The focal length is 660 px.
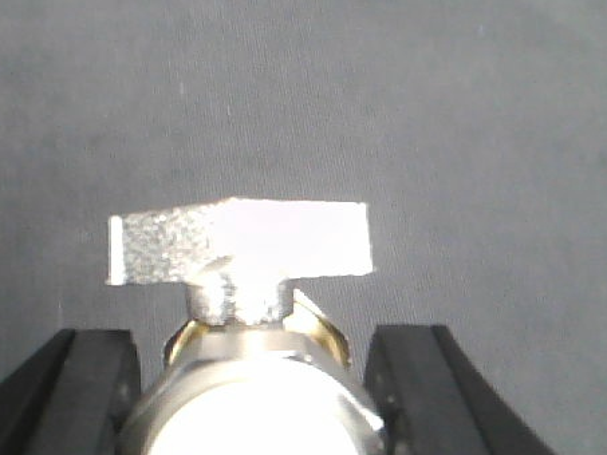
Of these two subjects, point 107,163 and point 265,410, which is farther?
point 107,163

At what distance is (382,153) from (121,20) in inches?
8.71

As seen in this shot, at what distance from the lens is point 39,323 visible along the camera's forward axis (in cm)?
41.0

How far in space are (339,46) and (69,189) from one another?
22.8 centimetres

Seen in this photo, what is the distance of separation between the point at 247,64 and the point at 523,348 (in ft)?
0.89

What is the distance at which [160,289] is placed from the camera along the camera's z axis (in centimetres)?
42.5

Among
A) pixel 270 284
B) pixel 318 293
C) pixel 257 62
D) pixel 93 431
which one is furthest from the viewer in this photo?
pixel 257 62

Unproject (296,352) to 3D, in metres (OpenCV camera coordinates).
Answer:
(-0.001, 0.019, 0.101)

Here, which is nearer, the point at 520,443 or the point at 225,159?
the point at 520,443

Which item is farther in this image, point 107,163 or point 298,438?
point 107,163

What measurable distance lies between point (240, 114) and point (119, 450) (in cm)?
39.3

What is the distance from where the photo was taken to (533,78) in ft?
1.68

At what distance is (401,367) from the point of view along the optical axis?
0.332 ft

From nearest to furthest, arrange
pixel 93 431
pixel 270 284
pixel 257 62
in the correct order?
1. pixel 93 431
2. pixel 270 284
3. pixel 257 62

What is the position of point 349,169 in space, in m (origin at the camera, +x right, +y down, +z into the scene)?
(0.032, -0.041, 0.469)

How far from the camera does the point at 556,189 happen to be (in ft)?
1.58

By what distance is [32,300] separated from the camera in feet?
1.36

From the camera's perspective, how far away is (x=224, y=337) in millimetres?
105

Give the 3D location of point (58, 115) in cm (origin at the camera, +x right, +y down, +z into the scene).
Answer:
(-17.5, -8.0, 45.5)

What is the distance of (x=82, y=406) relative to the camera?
0.09 m

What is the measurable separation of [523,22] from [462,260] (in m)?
0.21

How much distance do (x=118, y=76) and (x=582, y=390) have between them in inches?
14.73

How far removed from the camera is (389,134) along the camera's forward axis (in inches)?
18.97
